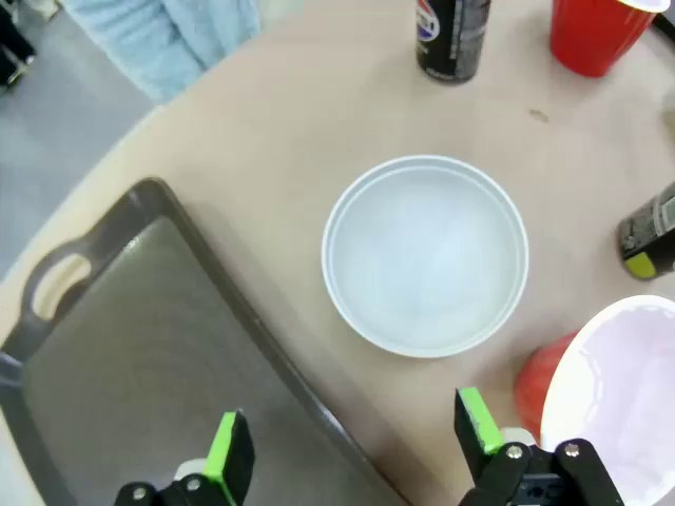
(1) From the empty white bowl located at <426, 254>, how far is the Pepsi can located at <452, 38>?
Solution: 0.149 metres
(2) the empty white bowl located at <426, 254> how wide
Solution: 0.111 metres
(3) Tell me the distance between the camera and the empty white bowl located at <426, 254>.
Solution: 0.243 metres
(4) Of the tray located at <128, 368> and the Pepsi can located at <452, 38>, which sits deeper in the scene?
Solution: the tray
